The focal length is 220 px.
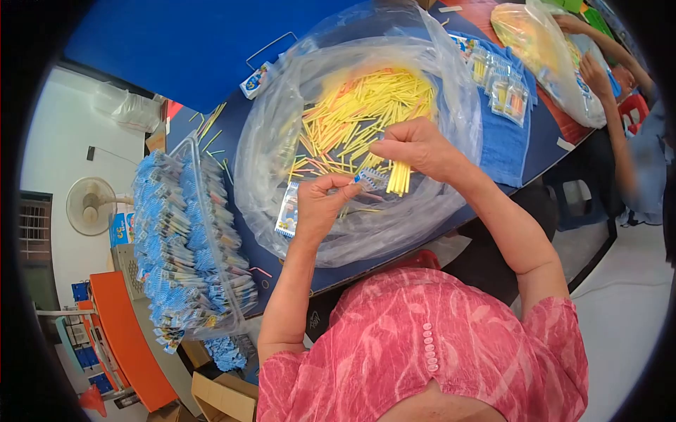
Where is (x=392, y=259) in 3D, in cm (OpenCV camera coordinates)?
(7.5, 8.4, 38.8)

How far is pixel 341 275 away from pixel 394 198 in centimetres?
17.9

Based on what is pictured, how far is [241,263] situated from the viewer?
430 mm

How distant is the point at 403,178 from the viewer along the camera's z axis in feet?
0.826

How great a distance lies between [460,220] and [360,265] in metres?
0.204

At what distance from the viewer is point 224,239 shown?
416 millimetres

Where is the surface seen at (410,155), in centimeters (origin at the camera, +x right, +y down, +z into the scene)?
(6.7, -6.5, 23.3)

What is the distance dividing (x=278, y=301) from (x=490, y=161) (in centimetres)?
45.7

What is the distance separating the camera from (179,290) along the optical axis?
0.306 m

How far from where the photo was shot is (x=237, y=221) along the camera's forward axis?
1.534ft

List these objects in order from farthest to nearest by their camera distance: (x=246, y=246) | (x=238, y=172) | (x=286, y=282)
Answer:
(x=246, y=246)
(x=238, y=172)
(x=286, y=282)

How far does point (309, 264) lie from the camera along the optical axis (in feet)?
1.068

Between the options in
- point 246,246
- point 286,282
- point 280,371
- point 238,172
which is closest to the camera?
point 280,371

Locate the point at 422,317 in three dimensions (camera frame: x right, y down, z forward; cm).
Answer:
(9.8, 14.4, 26.4)

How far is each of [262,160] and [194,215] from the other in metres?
0.209

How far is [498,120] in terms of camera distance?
346mm

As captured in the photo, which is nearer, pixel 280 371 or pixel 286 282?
pixel 280 371

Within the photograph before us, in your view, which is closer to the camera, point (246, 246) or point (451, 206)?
point (451, 206)

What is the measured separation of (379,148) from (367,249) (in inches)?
7.26

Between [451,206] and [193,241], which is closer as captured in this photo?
[451,206]

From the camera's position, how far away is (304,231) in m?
0.308

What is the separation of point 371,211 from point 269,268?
0.251 meters

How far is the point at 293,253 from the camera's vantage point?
12.37 inches
